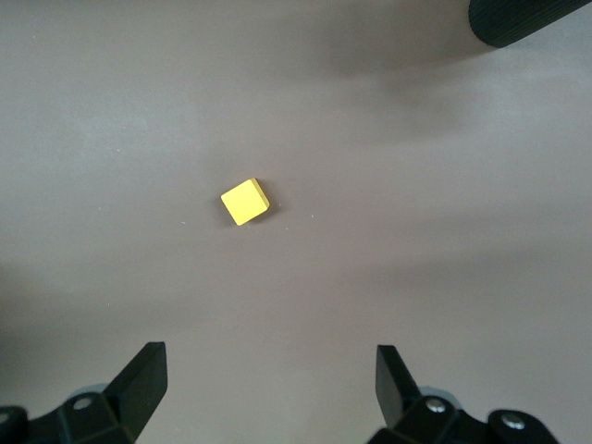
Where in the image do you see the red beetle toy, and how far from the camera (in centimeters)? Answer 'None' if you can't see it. None
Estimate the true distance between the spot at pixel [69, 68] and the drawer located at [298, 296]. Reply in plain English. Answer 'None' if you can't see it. None
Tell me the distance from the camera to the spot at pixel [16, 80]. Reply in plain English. The camera's distance to the spot at pixel [16, 80] comes out to 51.5 centimetres.
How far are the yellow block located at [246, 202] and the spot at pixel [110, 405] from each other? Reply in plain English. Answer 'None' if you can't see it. From the yellow block located at [246, 202] to the spot at pixel [110, 405] it is 39.5 centimetres.
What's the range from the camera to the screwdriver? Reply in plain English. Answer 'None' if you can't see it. None
